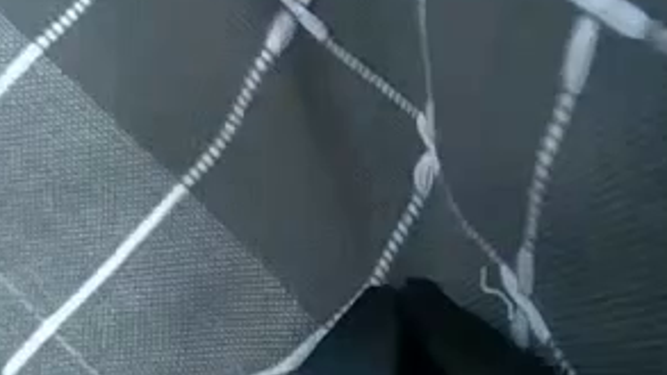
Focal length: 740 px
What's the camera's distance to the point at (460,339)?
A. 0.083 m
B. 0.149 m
A
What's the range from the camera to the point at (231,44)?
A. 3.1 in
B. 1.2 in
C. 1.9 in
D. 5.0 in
D
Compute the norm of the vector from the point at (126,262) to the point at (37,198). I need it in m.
0.020 m.
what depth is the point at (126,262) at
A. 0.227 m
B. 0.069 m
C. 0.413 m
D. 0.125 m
D
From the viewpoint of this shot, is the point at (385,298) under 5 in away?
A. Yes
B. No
A
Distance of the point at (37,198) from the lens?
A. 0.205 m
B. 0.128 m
B
